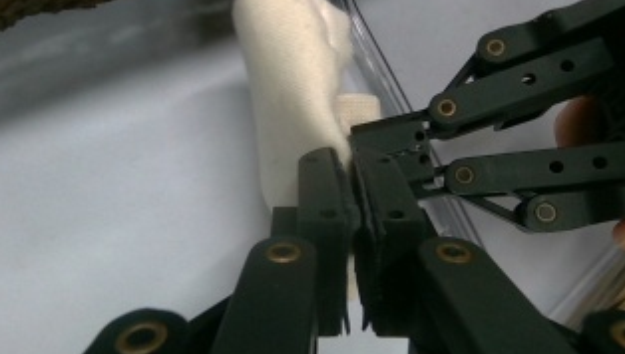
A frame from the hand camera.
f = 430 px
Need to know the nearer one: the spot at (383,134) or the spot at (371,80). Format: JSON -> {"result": "spot at (383,134)"}
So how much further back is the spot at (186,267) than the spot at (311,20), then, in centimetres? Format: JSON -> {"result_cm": 3.7}
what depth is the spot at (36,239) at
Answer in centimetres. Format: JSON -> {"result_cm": 12.2}
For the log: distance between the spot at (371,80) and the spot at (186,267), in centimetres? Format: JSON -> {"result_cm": 10.4}
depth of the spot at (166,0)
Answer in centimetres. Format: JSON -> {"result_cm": 14.9}
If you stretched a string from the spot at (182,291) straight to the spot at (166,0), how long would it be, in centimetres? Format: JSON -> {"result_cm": 10.0}
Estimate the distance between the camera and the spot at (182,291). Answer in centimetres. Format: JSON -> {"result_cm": 13.6}
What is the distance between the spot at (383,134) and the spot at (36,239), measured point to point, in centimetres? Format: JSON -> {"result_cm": 10.3}
